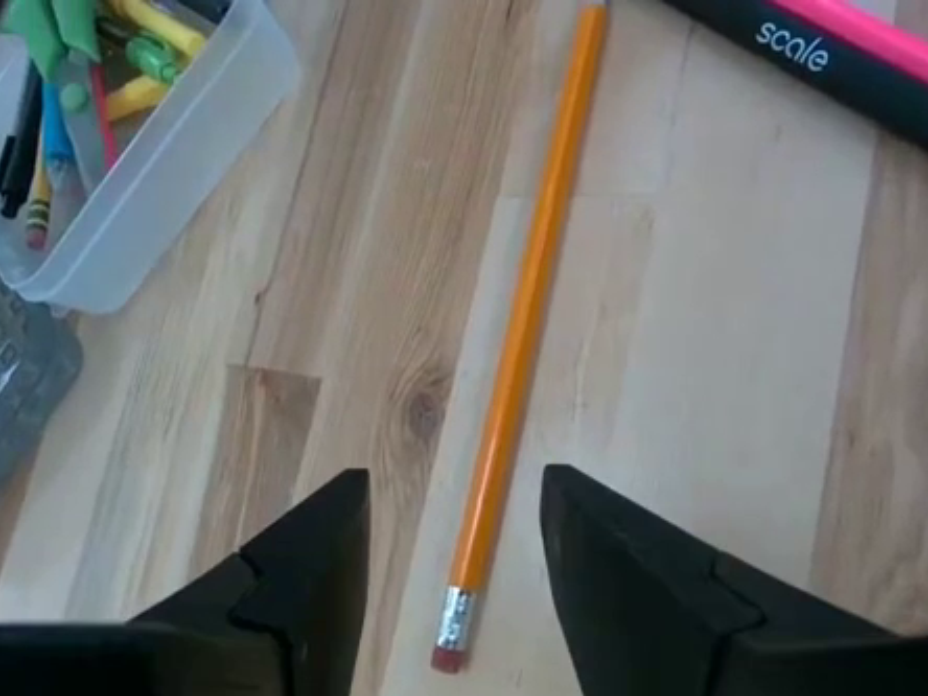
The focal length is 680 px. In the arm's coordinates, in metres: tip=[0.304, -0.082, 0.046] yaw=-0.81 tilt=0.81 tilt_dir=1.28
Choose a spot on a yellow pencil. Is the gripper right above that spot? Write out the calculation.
Yellow pencil: pixel (483, 513)
Spot straight below the gripper: (558, 537)
Error right in the picture ≈ -0.017 m
Error up in the picture ≈ 0.007 m
Picture right, in the arm's axes = (cos(yaw), sin(yaw)) = (cos(-0.81), sin(-0.81)) = (0.689, -0.724)
Picture up, in the arm's axes = (-sin(yaw), cos(yaw)) = (0.724, 0.689)
Move = error right × picture right + error up × picture up = -0.017 × (0.689, -0.724) + 0.007 × (0.724, 0.689) = (-0.007, 0.017) m
Target = tip + move = (0.304, -0.082) + (-0.007, 0.017) = (0.297, -0.065) m
Length of the move = √((-0.007)² + 0.017²) = 0.018 m
Lined up (within 0.02 m)? 0.018 < 0.02, so yes
